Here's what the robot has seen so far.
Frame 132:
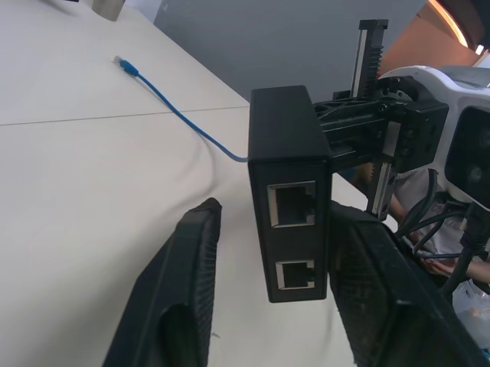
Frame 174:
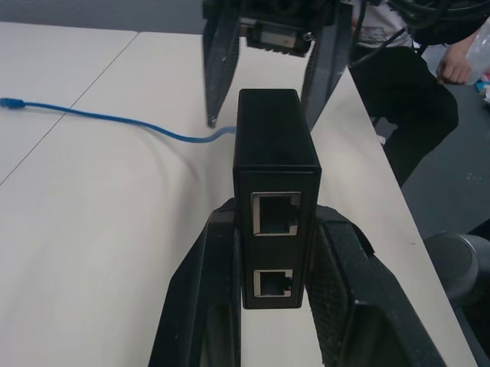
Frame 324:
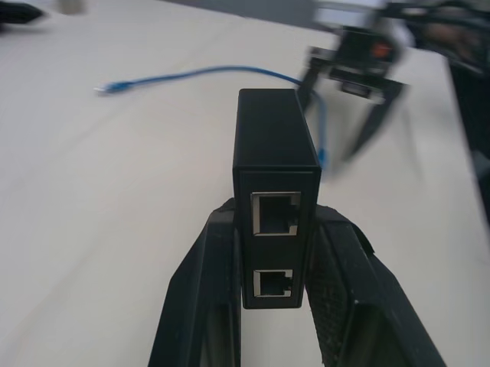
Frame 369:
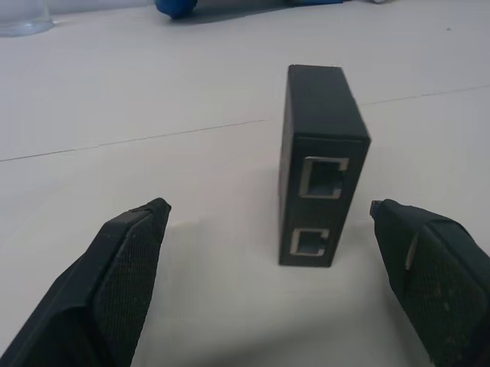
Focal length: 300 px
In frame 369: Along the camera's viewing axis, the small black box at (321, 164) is 7.9 centimeters out.
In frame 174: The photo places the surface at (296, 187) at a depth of 7.2 centimeters.
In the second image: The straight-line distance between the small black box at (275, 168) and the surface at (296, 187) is 0.7 centimeters.
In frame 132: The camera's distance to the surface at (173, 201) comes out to 26.9 centimeters.
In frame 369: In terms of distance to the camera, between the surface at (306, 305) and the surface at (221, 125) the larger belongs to the surface at (221, 125).
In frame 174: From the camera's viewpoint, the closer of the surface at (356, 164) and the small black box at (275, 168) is the small black box at (275, 168).
